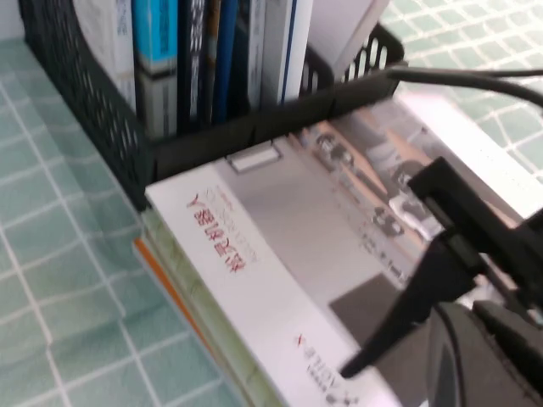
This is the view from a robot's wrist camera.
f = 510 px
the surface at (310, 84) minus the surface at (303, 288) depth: 4 inches
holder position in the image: (85, 110)
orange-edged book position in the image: (170, 280)
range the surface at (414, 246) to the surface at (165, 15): 9 inches
